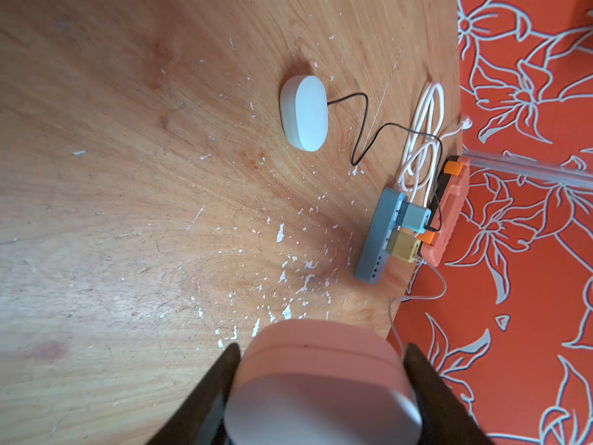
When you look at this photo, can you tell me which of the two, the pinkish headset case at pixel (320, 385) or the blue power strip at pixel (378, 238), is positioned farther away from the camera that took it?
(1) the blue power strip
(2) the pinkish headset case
1
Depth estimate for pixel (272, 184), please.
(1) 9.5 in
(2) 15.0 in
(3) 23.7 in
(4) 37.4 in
1
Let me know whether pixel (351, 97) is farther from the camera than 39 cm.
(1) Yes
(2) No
2
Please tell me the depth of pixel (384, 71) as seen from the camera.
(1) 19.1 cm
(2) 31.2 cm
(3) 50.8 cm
2
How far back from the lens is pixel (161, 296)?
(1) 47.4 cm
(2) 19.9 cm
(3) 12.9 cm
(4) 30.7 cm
2
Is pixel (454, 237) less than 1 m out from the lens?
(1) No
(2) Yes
2
